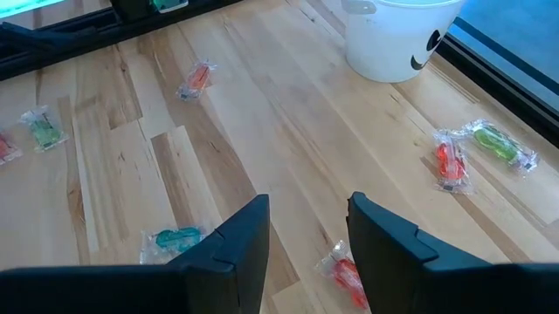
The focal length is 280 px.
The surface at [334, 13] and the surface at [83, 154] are 16.6 in apart.
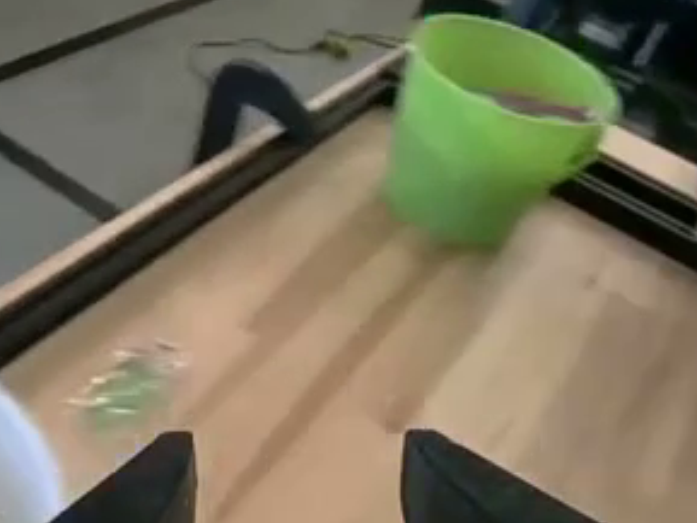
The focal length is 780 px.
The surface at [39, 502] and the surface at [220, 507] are 5.9 in apart.
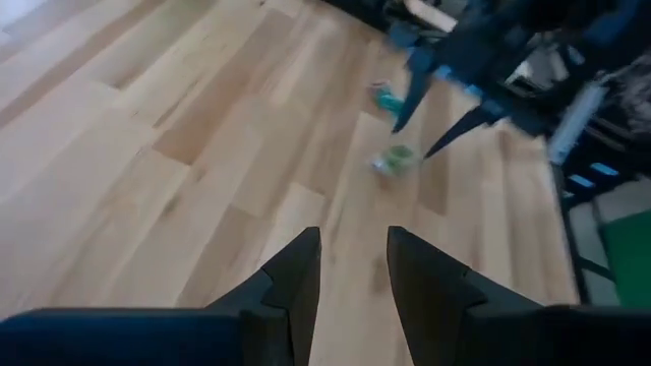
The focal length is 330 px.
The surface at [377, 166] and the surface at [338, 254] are 4.9 in apart.
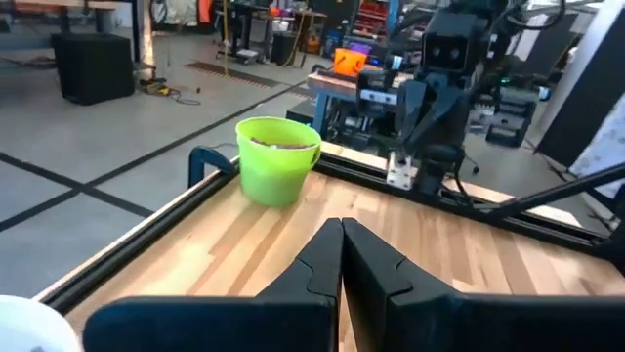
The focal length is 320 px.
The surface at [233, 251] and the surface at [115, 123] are 113.8 in apart.
